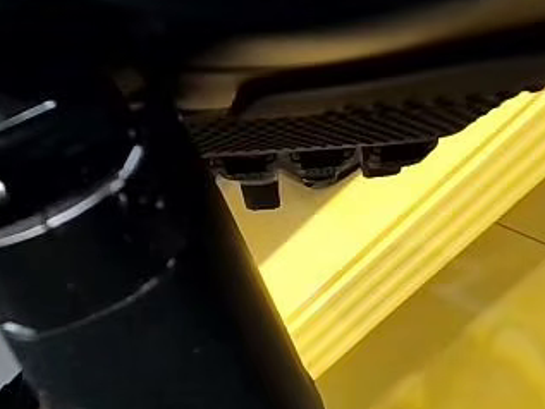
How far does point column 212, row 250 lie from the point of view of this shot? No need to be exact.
About 7 centimetres.
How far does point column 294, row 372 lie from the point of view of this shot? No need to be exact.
About 8 centimetres.
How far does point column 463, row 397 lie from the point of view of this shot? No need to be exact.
About 63 centimetres.
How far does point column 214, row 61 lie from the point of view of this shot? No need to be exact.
About 7 centimetres.
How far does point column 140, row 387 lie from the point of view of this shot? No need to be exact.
About 7 centimetres.
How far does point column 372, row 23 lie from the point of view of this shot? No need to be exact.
About 7 centimetres.
